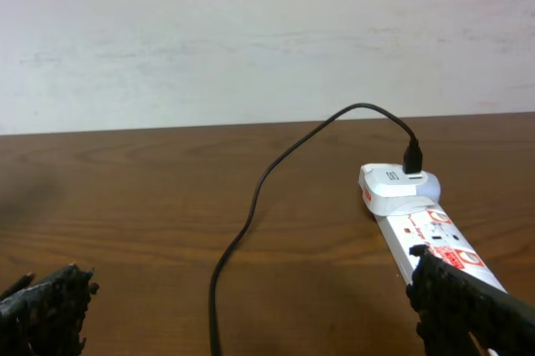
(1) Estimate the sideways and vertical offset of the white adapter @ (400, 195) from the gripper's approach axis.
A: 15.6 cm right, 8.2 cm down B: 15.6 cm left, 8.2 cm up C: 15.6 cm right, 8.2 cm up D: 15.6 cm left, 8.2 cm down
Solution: A
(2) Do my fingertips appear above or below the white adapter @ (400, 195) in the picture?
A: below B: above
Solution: A
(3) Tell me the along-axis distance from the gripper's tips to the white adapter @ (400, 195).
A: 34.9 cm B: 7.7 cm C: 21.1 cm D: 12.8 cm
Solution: C
